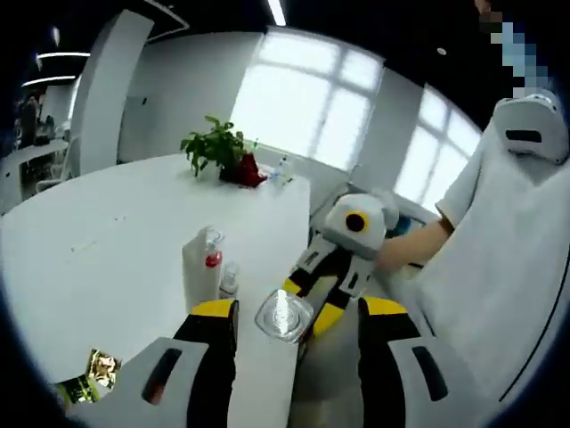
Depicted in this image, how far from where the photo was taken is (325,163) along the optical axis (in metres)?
2.443

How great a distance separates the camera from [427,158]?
2184mm

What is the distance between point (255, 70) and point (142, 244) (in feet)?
8.681

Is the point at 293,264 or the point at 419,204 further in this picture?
the point at 419,204

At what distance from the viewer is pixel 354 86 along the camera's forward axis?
202.3 centimetres

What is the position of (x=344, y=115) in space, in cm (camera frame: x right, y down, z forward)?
(73.1, -131.4, 220.7)

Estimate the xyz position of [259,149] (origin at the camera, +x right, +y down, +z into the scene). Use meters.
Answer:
(-0.404, -0.876, 2.440)

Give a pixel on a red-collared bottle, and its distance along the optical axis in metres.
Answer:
(214,259), 0.275 metres

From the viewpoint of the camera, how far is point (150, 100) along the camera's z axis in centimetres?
211.4

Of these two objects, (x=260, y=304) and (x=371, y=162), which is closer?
(x=260, y=304)

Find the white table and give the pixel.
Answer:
(107, 241)

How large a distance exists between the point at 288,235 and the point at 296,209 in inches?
13.34

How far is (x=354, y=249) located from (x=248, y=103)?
263.2 centimetres

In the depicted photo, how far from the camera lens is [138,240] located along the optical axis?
403 millimetres

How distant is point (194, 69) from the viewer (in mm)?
1971

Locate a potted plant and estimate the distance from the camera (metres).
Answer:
(223, 147), 0.916 metres

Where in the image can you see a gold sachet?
[102,364]

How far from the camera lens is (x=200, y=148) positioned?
2.949 feet

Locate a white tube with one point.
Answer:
[198,272]

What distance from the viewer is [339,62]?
1905 mm

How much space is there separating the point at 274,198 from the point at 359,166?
1716 millimetres

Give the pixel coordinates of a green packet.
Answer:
(76,390)

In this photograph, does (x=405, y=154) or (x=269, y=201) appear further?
(x=405, y=154)
